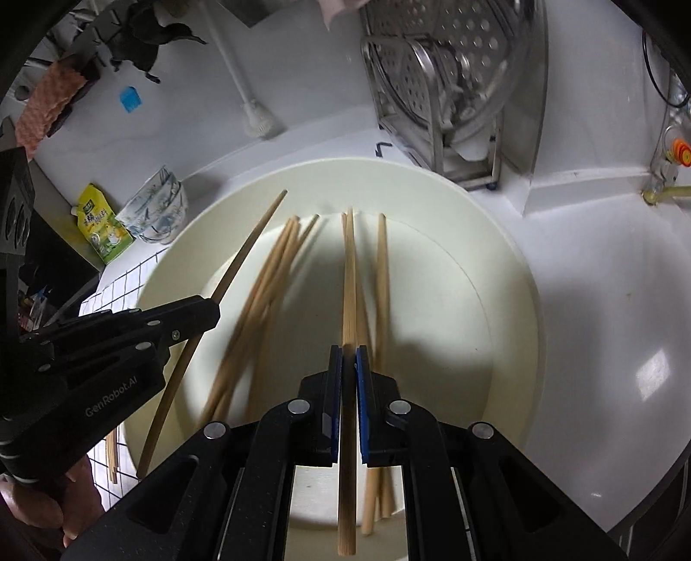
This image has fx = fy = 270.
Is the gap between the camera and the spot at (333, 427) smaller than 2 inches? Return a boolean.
False
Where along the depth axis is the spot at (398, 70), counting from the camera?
Roughly 8.5 inches.
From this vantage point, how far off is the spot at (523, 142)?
Roughly 7.1 inches.
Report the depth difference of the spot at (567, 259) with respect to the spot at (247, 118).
Roughly -5.4 inches.
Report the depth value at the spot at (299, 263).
Roughly 8.7 inches.
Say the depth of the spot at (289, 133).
Roughly 14.3 inches.
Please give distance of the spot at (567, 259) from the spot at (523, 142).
Roughly 4.7 inches.
